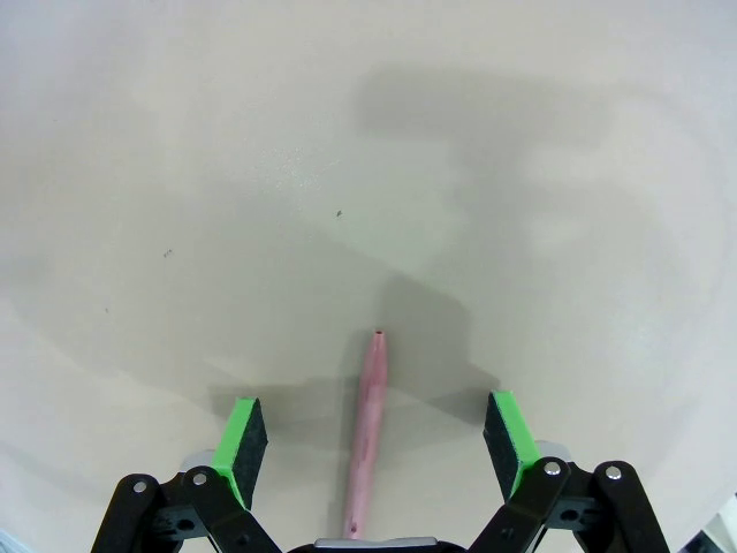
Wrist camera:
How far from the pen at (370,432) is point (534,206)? 99 millimeters
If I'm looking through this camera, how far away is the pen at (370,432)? 150 millimeters
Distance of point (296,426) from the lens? 156 millimeters
